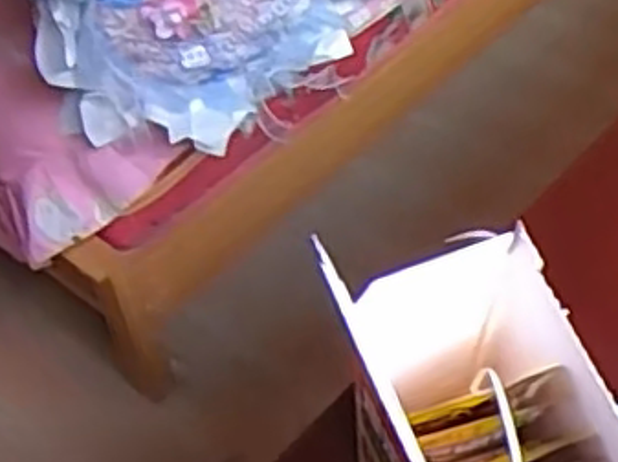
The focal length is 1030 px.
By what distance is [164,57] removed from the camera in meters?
1.275

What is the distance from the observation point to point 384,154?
6.283ft

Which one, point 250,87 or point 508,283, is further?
point 250,87

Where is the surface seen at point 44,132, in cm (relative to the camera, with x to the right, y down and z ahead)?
(-33.5, -12.6, 134.2)

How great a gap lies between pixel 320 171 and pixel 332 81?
309mm

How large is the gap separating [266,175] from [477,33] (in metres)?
0.541

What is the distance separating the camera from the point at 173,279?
150.4 cm

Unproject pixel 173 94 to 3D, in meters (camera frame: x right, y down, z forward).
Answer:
(-0.174, -0.178, 1.347)

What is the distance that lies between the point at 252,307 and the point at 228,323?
52mm

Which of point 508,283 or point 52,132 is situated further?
point 52,132

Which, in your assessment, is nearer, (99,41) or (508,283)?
(508,283)

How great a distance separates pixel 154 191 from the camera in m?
1.418

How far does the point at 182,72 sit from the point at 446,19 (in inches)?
25.74

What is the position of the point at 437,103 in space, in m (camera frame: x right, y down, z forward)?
(0.250, -0.249, 1.991)

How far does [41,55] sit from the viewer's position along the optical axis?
4.050 feet

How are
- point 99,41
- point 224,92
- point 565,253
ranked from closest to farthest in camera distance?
1. point 565,253
2. point 99,41
3. point 224,92

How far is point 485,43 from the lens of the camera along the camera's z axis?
6.424 feet

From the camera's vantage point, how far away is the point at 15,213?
139.9cm

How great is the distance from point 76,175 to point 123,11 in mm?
242

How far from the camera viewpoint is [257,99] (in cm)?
139.1

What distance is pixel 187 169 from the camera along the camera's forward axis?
145.3 cm

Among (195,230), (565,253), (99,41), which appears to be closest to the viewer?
(565,253)

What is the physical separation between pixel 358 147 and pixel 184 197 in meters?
0.512
